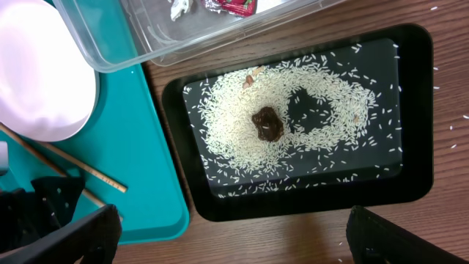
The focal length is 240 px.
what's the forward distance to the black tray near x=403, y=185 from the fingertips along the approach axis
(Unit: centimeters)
About 16.2 cm.
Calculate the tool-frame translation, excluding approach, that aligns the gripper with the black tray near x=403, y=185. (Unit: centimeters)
You'd move 20.6 cm to the right and 10.8 cm down.
